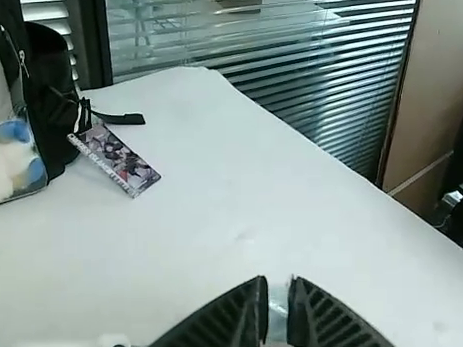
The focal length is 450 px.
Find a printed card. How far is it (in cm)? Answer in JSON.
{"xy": [117, 159], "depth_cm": 51.3}
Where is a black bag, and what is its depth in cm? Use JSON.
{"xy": [42, 87], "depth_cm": 45.3}
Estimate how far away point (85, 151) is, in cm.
49.8
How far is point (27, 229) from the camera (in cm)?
44.3
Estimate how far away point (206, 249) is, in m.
0.471
